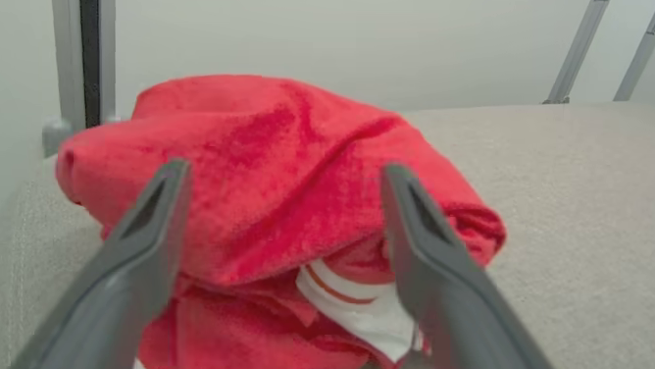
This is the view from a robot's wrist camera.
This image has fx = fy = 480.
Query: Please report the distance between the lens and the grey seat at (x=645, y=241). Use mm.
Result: About 393 mm.
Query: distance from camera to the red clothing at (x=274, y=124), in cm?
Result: Roughly 18.7 cm from the viewpoint.
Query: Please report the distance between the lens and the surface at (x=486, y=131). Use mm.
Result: Close to 534 mm.
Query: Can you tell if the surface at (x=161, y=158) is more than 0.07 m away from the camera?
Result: Yes
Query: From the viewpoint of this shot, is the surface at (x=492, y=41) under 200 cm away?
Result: Yes
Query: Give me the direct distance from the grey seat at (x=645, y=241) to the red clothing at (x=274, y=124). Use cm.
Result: approx 34.6 cm
